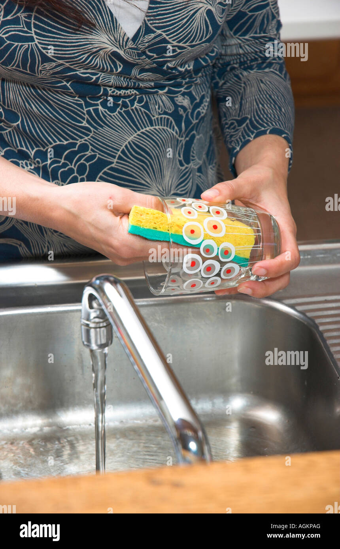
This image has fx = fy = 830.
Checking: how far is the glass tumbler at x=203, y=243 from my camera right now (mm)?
742

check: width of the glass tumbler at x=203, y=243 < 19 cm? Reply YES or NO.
YES.

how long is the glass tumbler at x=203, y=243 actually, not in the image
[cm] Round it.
14

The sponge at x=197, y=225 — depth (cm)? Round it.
74

